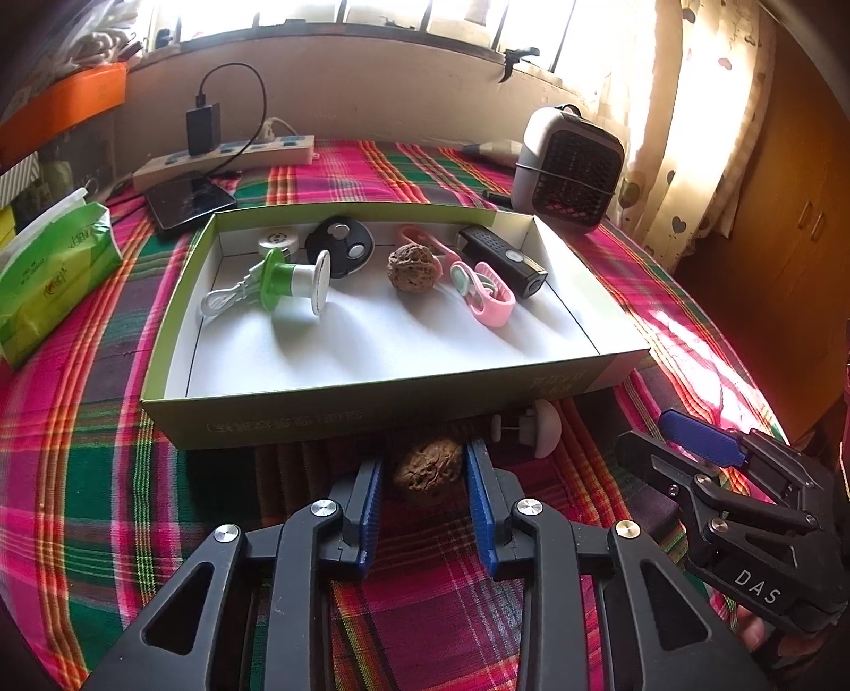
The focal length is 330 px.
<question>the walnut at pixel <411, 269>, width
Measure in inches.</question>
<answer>1.1</answer>
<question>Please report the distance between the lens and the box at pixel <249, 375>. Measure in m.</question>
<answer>0.136</answer>
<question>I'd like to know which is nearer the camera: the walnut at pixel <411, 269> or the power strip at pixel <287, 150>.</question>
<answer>walnut</answer>
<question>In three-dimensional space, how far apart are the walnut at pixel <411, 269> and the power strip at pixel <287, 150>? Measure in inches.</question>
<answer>11.5</answer>
